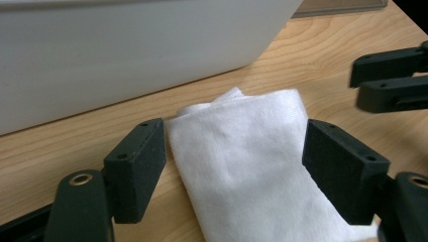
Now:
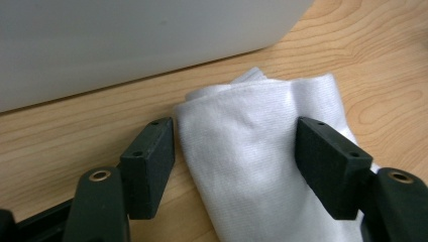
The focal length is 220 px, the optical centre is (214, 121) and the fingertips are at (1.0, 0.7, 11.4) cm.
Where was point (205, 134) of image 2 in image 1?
[190, 143]
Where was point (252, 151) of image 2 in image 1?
[224, 156]
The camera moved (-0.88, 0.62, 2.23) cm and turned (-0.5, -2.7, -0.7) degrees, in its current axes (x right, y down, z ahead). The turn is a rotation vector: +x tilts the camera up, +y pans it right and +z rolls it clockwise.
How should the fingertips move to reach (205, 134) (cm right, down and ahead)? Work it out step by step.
Same point in image 1: (190, 143)
Lens distortion: small
With the camera's turn undone = (190, 143) rotated by (0.5, 2.7, 0.7) degrees = (200, 141)
Shift in y = 141 - 134 = 7 px, too small to triangulate
Depth by eye ≈ 9.8 cm
Right of the camera = (x - centre x) × depth / focal length = (205 - 214) × 9.8 / 220 = -0.4 cm
Down from the camera = (y - centre y) × depth / focal length = (134 - 121) × 9.8 / 220 = 0.6 cm
Offset = (right, down, depth) - fingertips = (-0.4, 0.6, 9.8) - (1.0, 0.7, 11.4) = (-1.4, -0.1, -1.6) cm
If I closed now, would that point be between the fingertips? yes
